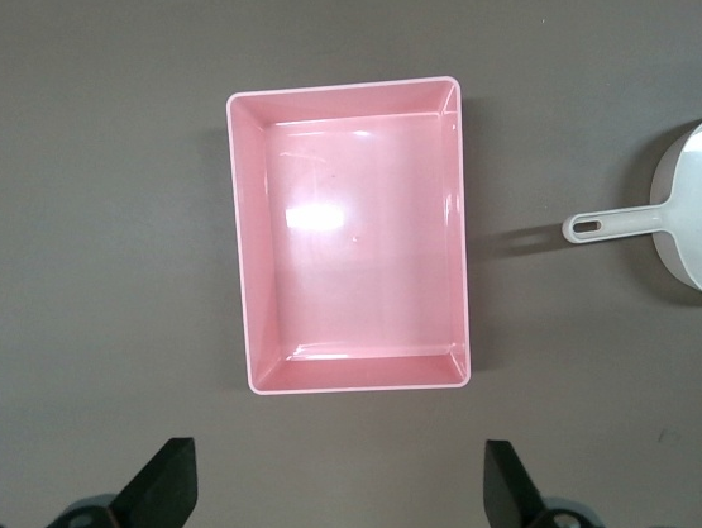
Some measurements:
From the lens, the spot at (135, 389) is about 0.646 meters away.
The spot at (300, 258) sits 0.624 meters from the camera.
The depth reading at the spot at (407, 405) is 0.616 meters.
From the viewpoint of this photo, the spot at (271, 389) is 0.532 meters away.
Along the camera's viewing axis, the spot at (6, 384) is 0.662 meters out.
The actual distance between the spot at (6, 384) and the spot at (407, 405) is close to 0.534 meters.
